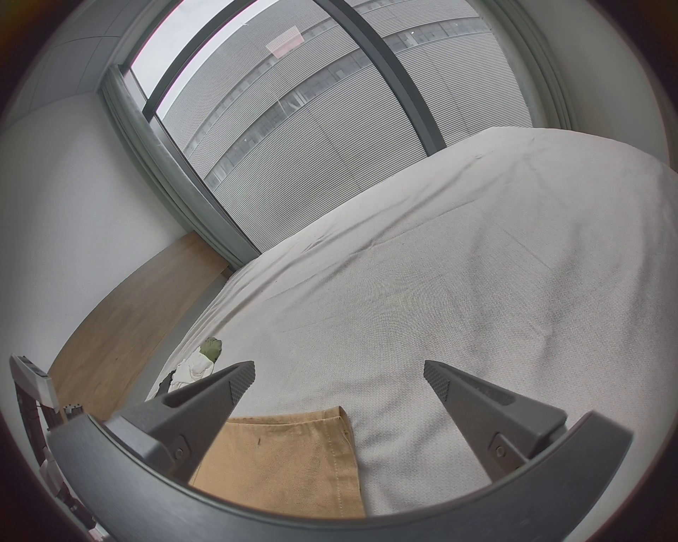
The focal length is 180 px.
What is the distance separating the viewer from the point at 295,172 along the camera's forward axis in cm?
103.6

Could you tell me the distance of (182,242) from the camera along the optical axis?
103.6cm

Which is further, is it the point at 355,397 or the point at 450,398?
the point at 355,397

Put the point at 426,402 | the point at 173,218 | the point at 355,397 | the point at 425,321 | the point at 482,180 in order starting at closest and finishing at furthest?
the point at 426,402 < the point at 355,397 < the point at 425,321 < the point at 482,180 < the point at 173,218

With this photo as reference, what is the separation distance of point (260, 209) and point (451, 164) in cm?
114.5

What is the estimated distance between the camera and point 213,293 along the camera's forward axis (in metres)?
1.17

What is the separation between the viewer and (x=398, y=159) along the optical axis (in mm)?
941

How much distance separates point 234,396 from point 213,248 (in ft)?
4.85

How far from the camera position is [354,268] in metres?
0.35

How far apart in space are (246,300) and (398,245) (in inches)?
20.48

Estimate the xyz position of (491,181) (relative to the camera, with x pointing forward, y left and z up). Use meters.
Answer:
(0.290, -0.325, 0.192)

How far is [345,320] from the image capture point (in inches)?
10.08

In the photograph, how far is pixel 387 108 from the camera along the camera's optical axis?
2.619 ft

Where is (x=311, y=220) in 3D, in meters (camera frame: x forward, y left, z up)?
(1.178, 0.174, 0.345)

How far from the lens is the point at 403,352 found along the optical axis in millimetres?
168

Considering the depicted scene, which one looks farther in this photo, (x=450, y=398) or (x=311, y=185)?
(x=311, y=185)

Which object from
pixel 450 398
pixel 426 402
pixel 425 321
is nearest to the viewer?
pixel 450 398

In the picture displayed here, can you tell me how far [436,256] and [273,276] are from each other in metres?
0.51

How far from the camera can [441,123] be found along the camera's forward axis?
71.6 centimetres

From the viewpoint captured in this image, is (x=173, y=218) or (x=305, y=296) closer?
(x=305, y=296)

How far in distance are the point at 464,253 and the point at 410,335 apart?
0.13 m

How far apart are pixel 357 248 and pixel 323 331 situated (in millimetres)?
208

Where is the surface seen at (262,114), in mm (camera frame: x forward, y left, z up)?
(851, 458, 964)
